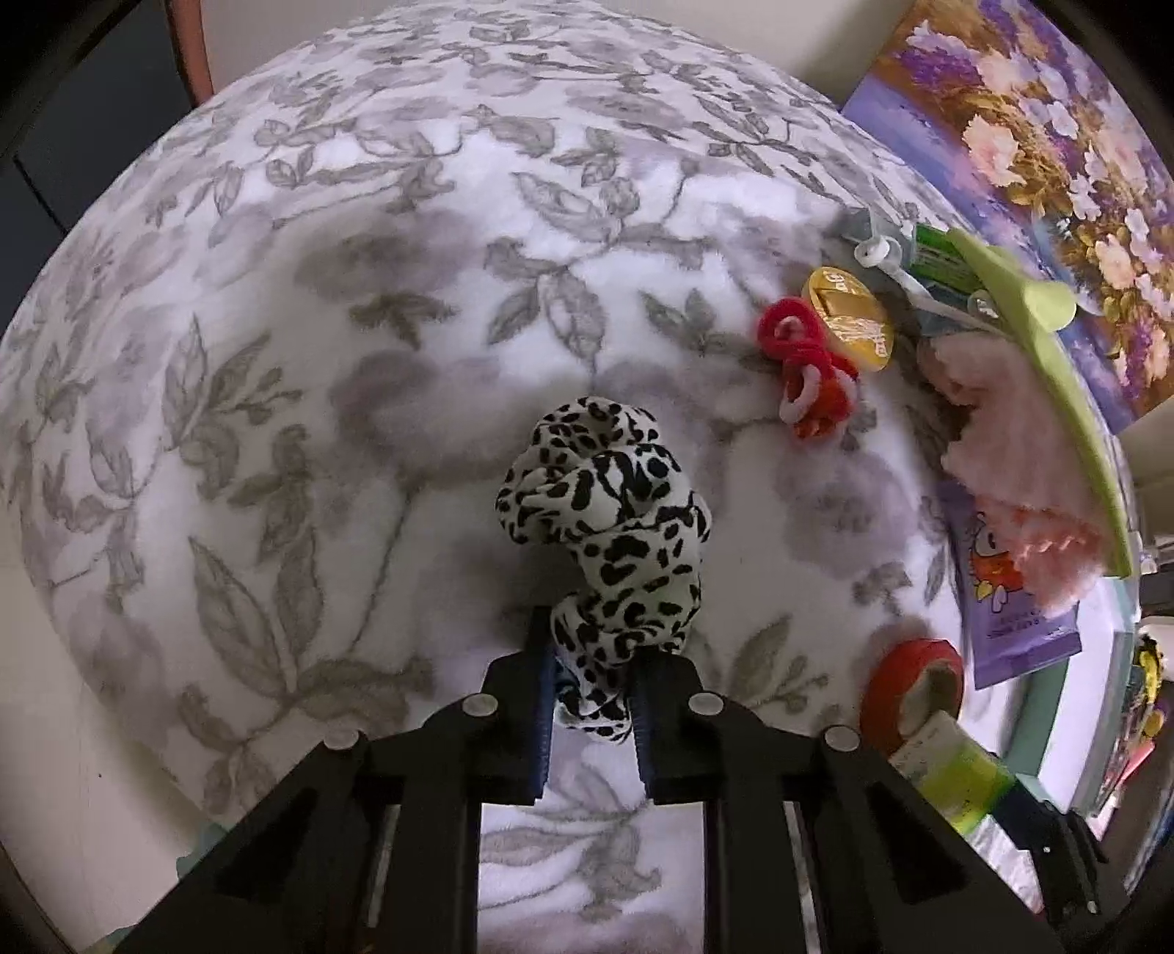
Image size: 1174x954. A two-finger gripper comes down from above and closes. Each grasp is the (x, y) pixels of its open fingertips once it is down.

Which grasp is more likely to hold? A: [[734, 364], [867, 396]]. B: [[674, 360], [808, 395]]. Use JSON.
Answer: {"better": "A", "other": "finger_hits_object"}

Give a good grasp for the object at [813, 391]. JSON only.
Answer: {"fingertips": [[747, 365], [858, 398]]}

